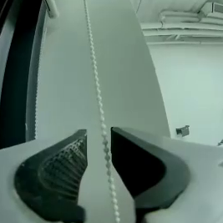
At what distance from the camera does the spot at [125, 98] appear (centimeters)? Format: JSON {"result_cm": 21.4}
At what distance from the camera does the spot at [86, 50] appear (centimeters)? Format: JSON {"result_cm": 21.0}
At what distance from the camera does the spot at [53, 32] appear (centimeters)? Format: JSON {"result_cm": 20.1}
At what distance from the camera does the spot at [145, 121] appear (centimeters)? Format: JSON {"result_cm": 21.5}
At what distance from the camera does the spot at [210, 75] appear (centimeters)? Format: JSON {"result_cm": 191.9}
